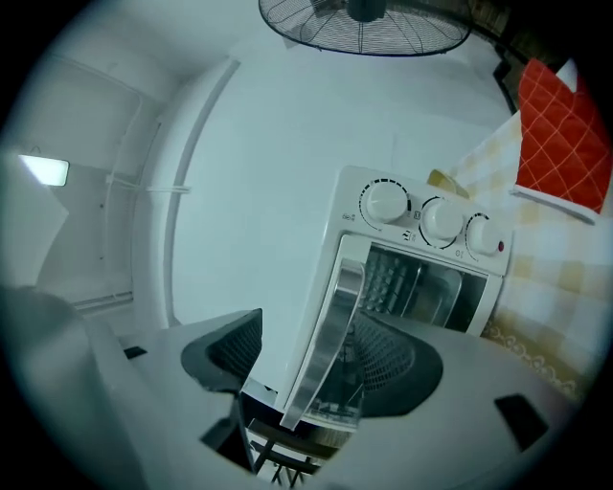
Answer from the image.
Q: Please tell me the depth of pixel (244, 280) as seen from the camera. In inches, please. A rough figure will do. Spell it out.
A: twenty-five inches
Q: Please tell me the depth of pixel (291, 191) as seen from the camera. In inches, please. A rough figure will do. Spell it out.
A: twenty-two inches
Q: Please tell me the depth of pixel (262, 252) as seen from the camera. In inches, please. A rough figure will do. Spell it out.
A: twenty-four inches
